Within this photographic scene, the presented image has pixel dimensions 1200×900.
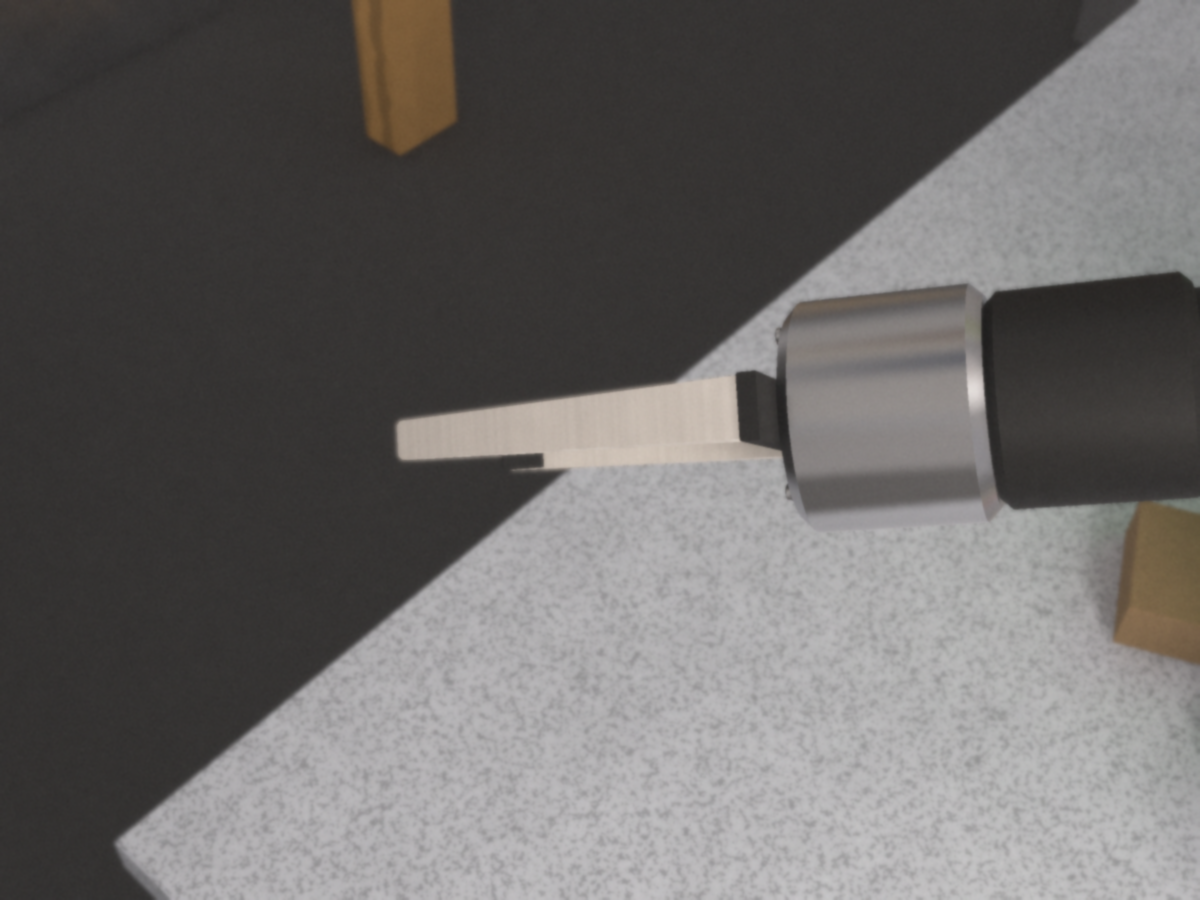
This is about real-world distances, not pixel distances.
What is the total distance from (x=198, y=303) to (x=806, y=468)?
1756mm

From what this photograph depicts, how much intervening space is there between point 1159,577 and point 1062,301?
1.556 ft

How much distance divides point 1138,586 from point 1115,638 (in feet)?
0.105

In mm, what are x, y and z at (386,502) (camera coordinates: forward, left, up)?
(1820, 254, -63)

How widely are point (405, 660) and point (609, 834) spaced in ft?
0.485

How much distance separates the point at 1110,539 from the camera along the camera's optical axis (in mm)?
879

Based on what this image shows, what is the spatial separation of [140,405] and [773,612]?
1279 millimetres

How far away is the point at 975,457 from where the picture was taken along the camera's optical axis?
1.285 ft

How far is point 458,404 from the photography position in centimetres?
193.1

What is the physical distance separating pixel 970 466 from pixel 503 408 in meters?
0.125

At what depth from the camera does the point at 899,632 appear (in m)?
0.832

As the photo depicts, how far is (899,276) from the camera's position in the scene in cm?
102.9

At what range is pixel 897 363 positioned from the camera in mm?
396

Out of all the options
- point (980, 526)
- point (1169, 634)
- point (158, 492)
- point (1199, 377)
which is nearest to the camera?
point (1199, 377)

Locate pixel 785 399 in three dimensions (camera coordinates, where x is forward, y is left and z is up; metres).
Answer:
(0.405, -0.049, 0.013)

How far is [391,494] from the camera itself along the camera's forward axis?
1.828m

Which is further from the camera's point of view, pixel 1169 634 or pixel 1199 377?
pixel 1169 634

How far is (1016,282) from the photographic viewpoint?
1027 mm

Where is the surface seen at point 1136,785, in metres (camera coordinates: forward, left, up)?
(0.771, -0.271, -0.169)

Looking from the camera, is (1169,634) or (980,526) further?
(980,526)

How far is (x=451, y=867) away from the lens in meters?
0.734

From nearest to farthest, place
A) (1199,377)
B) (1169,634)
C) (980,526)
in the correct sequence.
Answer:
(1199,377) < (1169,634) < (980,526)
